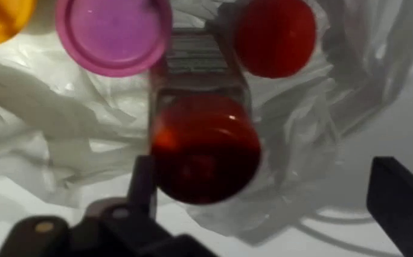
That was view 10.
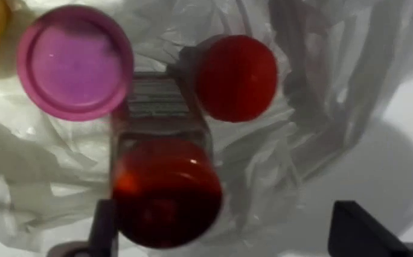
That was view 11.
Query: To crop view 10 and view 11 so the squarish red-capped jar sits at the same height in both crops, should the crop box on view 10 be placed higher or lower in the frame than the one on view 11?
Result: Higher.
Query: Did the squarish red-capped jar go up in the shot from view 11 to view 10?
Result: Yes.
